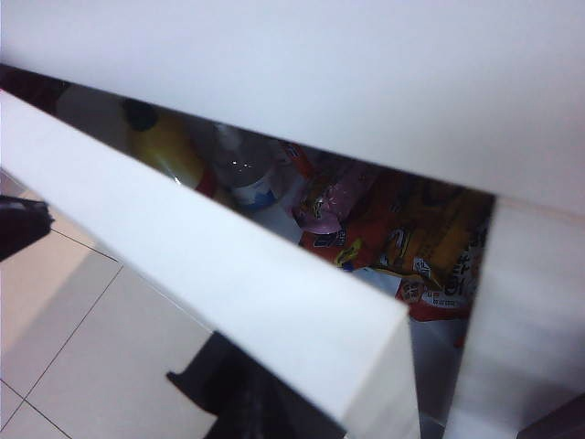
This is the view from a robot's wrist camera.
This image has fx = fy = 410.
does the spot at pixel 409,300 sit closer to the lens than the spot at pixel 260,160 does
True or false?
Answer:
true
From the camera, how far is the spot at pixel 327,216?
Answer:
It's about 43.7 cm away.
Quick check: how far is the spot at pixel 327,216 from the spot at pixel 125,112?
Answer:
Approximately 24.1 cm.
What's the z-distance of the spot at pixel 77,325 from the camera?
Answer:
It's roughly 67.5 cm from the lens.
